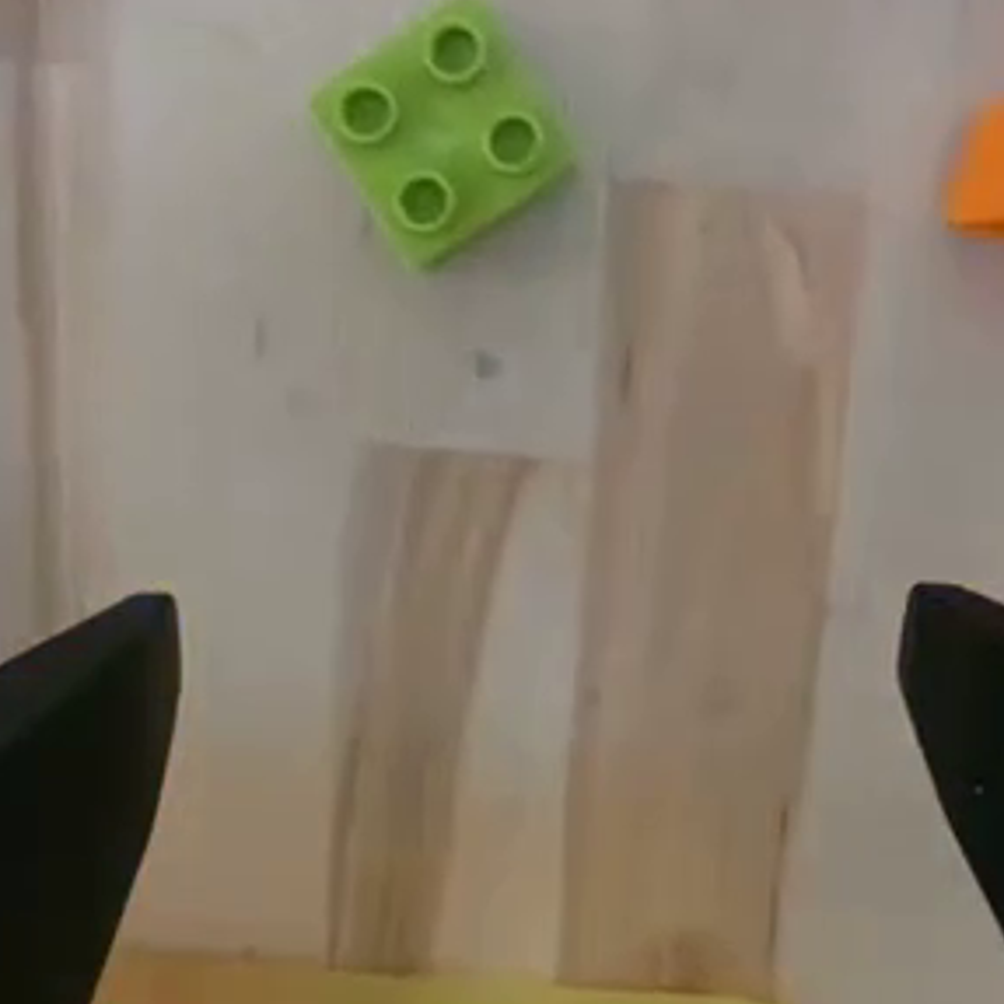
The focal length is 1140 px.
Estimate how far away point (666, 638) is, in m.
0.205
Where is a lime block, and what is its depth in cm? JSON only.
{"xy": [446, 127], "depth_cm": 17.3}
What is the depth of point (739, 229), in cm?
19.3
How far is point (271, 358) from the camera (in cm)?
20.1
